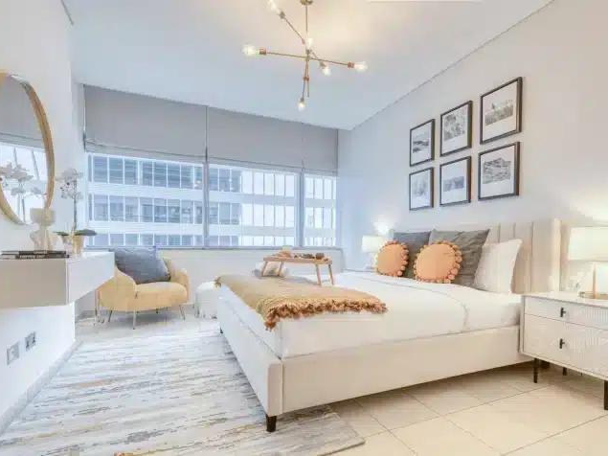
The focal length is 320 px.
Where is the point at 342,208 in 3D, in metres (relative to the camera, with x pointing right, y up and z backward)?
(0.69, 0.35, -5.70)

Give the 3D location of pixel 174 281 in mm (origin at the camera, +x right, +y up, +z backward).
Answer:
(-1581, -650, -3837)

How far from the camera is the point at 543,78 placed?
2.55m

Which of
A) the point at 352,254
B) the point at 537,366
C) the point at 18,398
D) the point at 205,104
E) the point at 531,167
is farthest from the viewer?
the point at 352,254

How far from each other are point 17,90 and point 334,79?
9.65ft

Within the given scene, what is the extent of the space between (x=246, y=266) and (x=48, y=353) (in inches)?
112

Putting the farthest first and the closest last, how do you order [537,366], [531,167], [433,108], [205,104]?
[205,104], [433,108], [531,167], [537,366]

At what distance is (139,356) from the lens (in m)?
2.62

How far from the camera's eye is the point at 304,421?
171 centimetres

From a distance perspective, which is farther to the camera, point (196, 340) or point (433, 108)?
point (433, 108)

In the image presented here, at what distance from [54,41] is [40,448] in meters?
2.74

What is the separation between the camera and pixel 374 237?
431cm

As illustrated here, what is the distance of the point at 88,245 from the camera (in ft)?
13.7

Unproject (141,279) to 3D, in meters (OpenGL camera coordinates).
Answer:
(-1.90, -0.60, -3.65)

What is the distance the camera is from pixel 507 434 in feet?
5.36

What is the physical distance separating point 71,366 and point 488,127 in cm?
409

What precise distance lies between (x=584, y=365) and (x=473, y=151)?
2016 mm

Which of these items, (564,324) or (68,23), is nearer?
(564,324)

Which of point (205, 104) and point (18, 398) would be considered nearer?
point (18, 398)

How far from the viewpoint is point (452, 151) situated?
3359mm

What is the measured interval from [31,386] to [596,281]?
3.82 meters

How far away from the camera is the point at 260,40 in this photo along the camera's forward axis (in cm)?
298

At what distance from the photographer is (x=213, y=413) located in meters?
1.79
